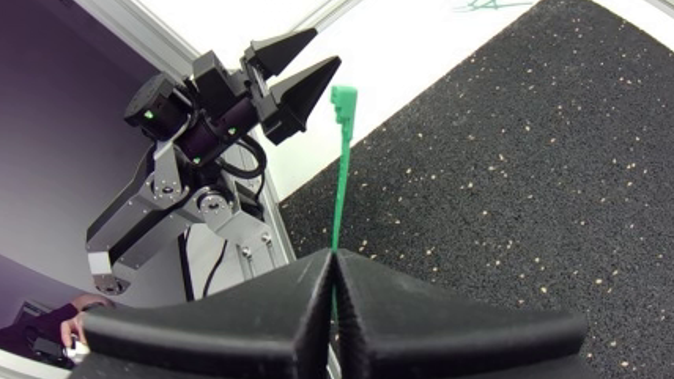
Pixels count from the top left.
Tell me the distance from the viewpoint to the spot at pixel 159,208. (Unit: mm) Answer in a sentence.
In this image, the depth of the spot at pixel 159,208 is roughly 423 mm.
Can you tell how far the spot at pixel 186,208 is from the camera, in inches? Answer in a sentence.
The distance from the camera to the spot at pixel 186,208 is 17 in.
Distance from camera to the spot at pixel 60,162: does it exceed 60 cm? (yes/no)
yes
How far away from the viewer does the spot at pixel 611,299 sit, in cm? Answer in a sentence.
The z-distance from the camera to the spot at pixel 611,299 is 26 cm.
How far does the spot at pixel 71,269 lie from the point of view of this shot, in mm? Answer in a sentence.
Relative to the camera, the spot at pixel 71,269 sits at a depth of 1119 mm.
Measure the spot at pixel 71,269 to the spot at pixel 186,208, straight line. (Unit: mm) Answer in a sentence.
The distance separating the spot at pixel 71,269 and the spot at pixel 186,208 is roughly 1146 mm.
